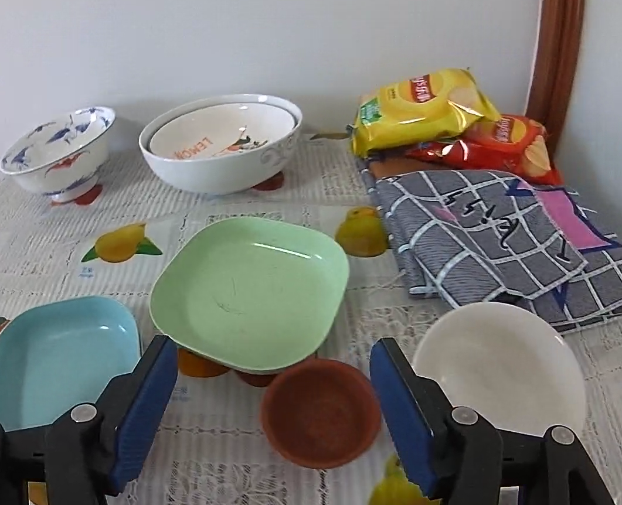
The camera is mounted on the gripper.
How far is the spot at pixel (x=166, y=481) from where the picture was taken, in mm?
184

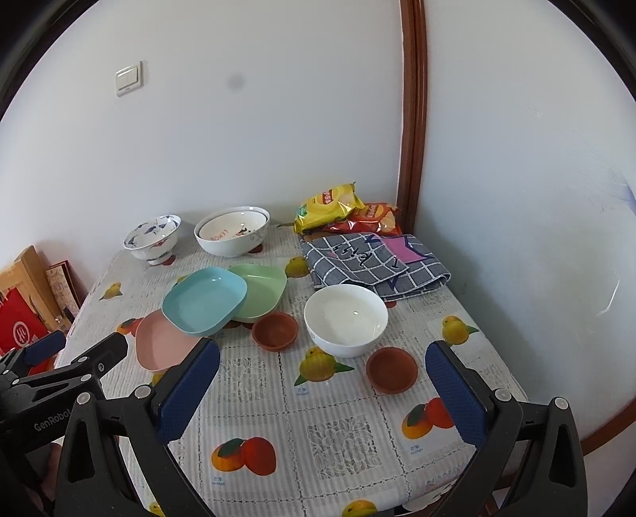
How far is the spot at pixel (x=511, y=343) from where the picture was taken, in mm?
413

